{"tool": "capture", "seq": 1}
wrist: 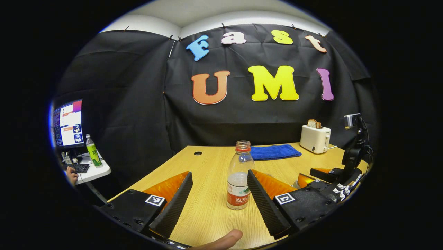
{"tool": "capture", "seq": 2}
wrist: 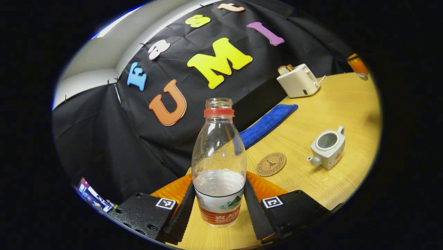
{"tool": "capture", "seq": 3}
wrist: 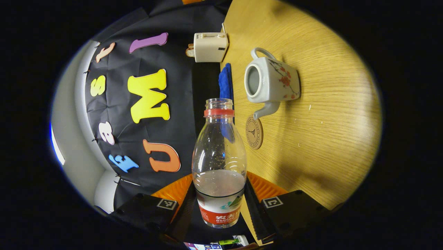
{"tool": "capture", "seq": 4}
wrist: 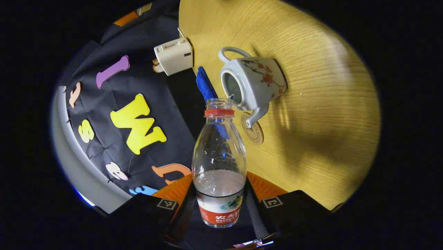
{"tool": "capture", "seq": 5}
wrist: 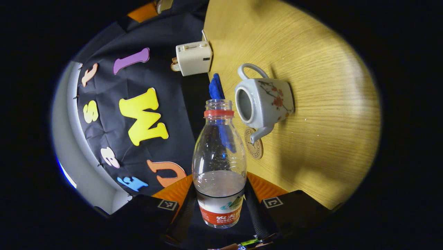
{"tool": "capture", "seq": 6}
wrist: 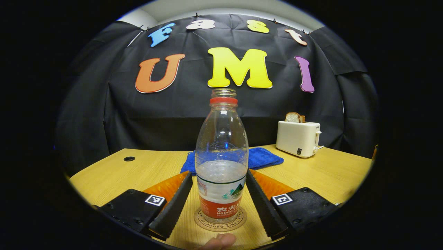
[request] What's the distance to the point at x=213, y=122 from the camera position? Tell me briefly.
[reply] The point at x=213, y=122 sits about 4.0 inches away.
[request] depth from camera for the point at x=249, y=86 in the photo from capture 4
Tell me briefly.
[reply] That's 3.3 inches.
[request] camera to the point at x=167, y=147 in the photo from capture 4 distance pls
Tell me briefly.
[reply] Around 23.1 inches.
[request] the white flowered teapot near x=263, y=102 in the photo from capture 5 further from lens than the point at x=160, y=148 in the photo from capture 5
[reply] Nope.
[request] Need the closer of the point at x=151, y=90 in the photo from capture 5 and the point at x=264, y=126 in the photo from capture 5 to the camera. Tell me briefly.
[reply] The point at x=264, y=126 in the photo from capture 5 is closer.
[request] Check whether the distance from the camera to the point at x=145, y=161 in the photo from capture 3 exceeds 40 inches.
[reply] Nope.
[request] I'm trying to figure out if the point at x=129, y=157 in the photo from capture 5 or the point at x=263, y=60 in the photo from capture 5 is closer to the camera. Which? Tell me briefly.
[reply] The point at x=263, y=60 in the photo from capture 5.
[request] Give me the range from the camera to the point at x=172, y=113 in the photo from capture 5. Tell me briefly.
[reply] About 21.8 inches from the camera.
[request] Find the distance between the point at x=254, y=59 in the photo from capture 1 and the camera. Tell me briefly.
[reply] Looks like 25.2 inches.
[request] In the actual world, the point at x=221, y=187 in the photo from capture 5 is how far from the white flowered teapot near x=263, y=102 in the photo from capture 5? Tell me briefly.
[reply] Around 3.7 inches.
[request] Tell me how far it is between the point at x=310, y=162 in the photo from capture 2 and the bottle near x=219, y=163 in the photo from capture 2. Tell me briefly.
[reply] It's about 8.4 inches.
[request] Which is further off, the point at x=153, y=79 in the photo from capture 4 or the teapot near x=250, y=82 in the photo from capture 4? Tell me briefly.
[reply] The point at x=153, y=79 in the photo from capture 4.
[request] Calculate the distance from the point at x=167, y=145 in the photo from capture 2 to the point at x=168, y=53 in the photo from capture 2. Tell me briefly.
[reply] It's about 30.7 inches.
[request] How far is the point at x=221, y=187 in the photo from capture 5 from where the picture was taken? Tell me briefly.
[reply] Around 3.5 inches.
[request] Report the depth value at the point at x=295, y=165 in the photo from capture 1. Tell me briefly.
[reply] Close to 15.4 inches.
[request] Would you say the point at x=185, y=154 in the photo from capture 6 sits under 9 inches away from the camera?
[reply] Nope.
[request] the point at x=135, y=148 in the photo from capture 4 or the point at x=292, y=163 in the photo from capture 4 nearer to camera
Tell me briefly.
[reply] That would be the point at x=292, y=163 in the photo from capture 4.
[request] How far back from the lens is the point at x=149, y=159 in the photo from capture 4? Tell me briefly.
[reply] It's roughly 23.4 inches from the lens.
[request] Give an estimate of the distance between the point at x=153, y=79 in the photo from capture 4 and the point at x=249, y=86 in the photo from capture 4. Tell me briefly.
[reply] Looks like 23.7 inches.
